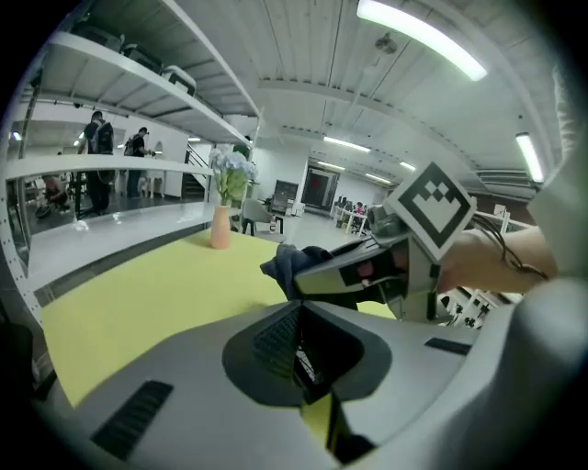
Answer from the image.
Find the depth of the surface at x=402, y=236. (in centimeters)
10.4 cm.
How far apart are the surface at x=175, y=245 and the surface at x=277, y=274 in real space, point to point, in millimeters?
367 mm.
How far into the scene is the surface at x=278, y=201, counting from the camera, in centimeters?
499.7 cm.
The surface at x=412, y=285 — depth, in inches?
4.2 in.
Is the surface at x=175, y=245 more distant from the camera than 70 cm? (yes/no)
No.
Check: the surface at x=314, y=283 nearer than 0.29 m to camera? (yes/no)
Yes.
